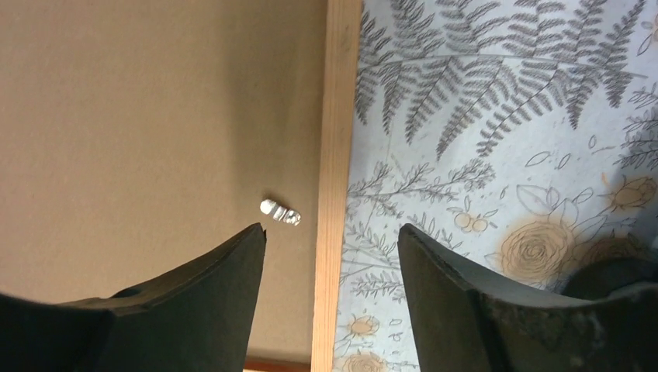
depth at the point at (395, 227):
19.6 cm.
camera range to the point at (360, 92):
16.8 cm.
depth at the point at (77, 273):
22.2 cm.
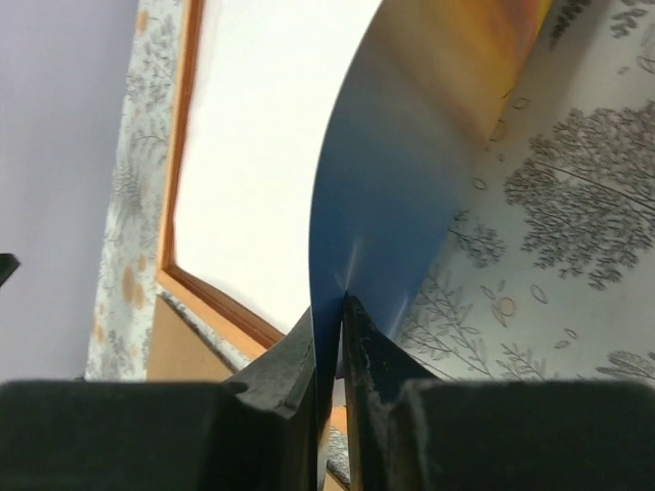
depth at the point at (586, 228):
15.3 cm.
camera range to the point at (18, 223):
58.4 cm.
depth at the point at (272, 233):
29.9 cm.
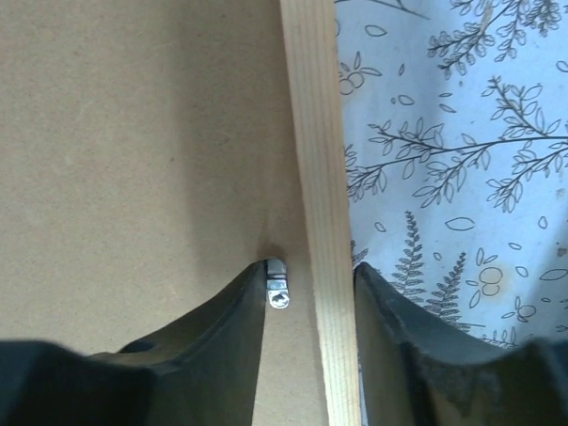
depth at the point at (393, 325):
8.3 cm.
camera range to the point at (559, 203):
14.0 cm.
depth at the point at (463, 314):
16.2 cm.
